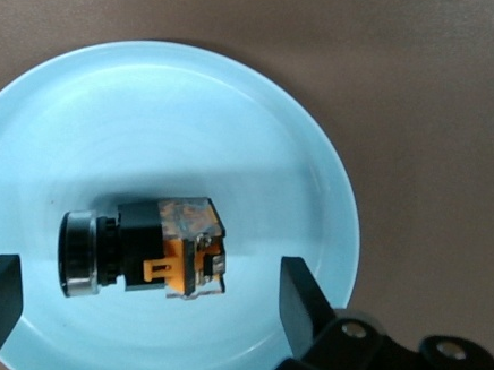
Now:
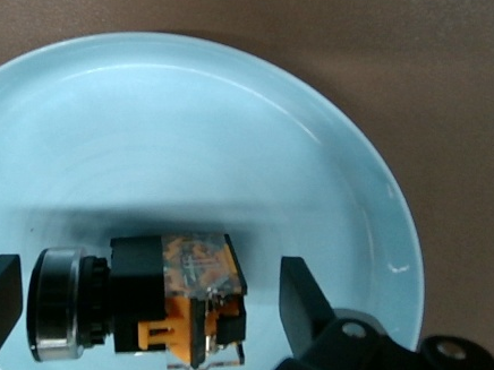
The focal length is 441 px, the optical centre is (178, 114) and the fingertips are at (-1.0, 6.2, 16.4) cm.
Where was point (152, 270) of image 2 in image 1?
[152, 224]
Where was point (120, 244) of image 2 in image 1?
[125, 209]
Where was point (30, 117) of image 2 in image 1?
[50, 110]
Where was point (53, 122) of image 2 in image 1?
[69, 114]
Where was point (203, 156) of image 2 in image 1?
[190, 137]
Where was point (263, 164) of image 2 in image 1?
[237, 142]
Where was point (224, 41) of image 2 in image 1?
[204, 46]
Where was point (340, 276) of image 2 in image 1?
[299, 227]
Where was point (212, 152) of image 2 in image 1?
[196, 133]
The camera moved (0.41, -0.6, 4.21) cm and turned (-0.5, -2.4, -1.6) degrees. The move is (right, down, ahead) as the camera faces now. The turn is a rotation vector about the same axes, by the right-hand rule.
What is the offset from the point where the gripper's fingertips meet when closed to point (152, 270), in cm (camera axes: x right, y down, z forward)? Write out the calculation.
In image 1: (152, 224)
Lens distortion: small
Without the rotation = (152, 224) rotated by (0.5, 2.4, 1.6) degrees = (168, 219)
Disparity in y = 219 - 270 = -51 px
Pixels from centre = 219 - 114 = 105 px
Depth = (focal length * move down - pixels from centre * move ahead) / disparity = (441 * (-0.6) - 105 * 4.21) / (-51) = (-264.6 - 442.05) / (-51) = -706.65 / (-51) = 13.9 cm
Right of the camera = (x - centre x) * depth / focal length = (152 - 178) * 13.9 / 441 = -0.8 cm
Down from the camera = (y - centre y) * depth / focal length = (270 - 114) * 13.9 / 441 = 4.9 cm
From the fingertips = (right, down, depth) - fingertips = (-0.8, 4.9, 13.9) - (-1.0, 6.2, 16.4) = (0.2, -1.3, -2.5) cm
Would the fingertips close on that exact spot? maybe
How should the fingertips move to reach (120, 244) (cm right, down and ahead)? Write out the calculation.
In image 1: (125, 209)
Lens distortion: small
Without the rotation = (125, 209) rotated by (0.5, 2.4, 1.6) degrees = (141, 203)
Disparity in y = 203 - 244 = -41 px
Pixels from centre = 203 - 114 = 89 px
Depth = (focal length * move down - pixels from centre * move ahead) / disparity = (441 * (-0.6) - 89 * 4.21) / (-41) = (-264.6 - 374.69) / (-41) = -639.29 / (-41) = 15.6 cm
Right of the camera = (x - centre x) * depth / focal length = (120 - 178) * 15.6 / 441 = -2.1 cm
Down from the camera = (y - centre y) * depth / focal length = (244 - 114) * 15.6 / 441 = 4.6 cm
From the fingertips = (right, down, depth) - fingertips = (-2.1, 4.6, 15.6) - (-1.0, 6.2, 16.4) = (-1.1, -1.6, -0.8) cm
Would the fingertips close on that exact spot? maybe
